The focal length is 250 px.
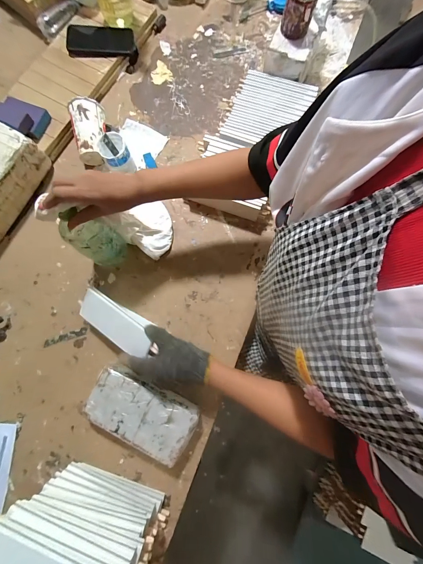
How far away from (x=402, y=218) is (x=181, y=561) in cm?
159.4

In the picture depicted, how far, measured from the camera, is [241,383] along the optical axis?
0.406 meters

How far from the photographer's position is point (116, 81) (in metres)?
0.690

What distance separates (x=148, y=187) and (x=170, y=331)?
0.296 metres

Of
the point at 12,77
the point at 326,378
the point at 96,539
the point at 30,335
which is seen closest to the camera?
the point at 326,378

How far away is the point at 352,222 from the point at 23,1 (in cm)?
104.0

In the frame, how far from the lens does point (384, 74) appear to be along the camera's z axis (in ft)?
0.645

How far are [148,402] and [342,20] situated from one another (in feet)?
3.752

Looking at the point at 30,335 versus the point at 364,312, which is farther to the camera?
the point at 30,335

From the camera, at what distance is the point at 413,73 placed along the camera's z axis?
7.18 inches

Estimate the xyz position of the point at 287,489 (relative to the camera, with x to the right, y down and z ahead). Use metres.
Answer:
(0.364, 0.991, 1.213)

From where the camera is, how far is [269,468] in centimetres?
125.2

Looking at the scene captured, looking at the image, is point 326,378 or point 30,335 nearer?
point 326,378

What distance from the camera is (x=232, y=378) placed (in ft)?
1.345

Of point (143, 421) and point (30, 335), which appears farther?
point (30, 335)

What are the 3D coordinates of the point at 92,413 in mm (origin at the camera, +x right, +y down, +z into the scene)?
(-218, 242, 463)

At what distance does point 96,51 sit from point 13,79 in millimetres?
250

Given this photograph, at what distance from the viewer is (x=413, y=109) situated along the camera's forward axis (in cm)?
18.7

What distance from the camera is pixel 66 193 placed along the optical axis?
36.3cm

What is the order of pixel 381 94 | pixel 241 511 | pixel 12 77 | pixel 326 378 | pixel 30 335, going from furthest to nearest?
pixel 241 511, pixel 12 77, pixel 30 335, pixel 326 378, pixel 381 94

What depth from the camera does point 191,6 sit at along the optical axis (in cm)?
75.0

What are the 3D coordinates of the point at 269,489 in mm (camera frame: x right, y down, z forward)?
(279, 991, 1216)

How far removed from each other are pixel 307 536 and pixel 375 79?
5.263 feet
